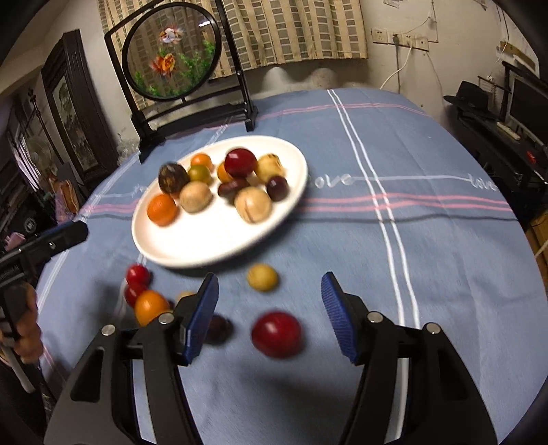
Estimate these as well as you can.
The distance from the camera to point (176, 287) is 0.206 m.
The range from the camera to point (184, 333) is 0.068 m.
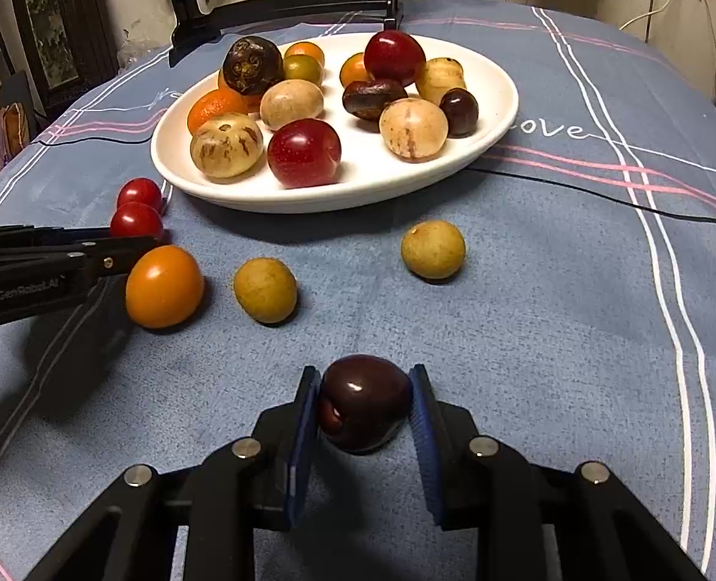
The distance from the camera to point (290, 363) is 0.143 m.
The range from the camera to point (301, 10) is 0.436 m.
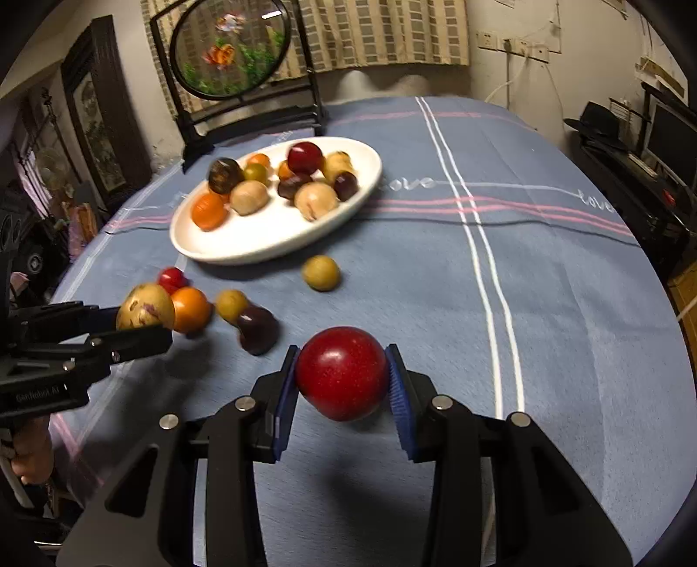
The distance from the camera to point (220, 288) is 0.226 m.
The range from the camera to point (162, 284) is 0.214 m.
